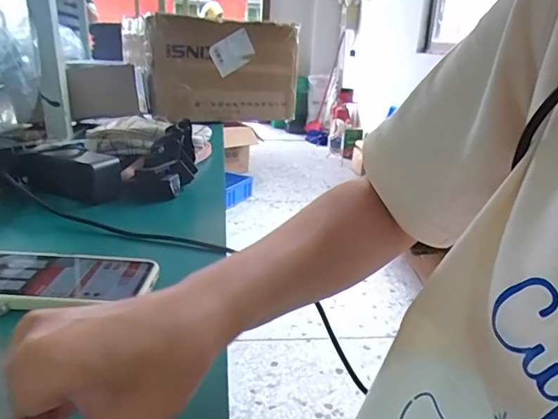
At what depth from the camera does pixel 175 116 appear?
1099 millimetres

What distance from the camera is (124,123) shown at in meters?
0.80

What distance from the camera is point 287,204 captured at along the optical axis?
2.89 m

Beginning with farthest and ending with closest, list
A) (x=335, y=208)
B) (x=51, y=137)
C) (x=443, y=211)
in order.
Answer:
(x=51, y=137) → (x=335, y=208) → (x=443, y=211)

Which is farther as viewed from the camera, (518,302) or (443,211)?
(443,211)

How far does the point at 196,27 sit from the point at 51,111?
0.36 metres

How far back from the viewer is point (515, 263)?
0.734 feet

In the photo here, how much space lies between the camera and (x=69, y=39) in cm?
91.9

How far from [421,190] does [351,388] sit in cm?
120.6

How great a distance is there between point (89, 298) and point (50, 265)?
0.07m

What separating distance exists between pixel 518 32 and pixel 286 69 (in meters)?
0.99

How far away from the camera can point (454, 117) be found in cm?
29.1

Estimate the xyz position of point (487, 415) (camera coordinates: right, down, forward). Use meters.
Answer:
(0.109, 0.107, 0.247)

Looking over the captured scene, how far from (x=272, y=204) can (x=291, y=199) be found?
0.576 feet

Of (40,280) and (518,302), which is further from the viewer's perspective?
(40,280)

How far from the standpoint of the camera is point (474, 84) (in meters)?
0.28

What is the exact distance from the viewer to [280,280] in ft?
0.87

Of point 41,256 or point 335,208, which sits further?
point 41,256

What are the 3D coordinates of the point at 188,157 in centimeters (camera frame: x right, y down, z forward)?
(-12.8, -7.3, 67.0)

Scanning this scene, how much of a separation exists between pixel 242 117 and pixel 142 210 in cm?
63.2

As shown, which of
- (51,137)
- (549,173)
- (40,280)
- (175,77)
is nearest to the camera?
(549,173)

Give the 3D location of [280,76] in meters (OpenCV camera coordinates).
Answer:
(0.003, -0.329, 1.172)

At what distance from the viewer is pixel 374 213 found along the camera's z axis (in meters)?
0.35
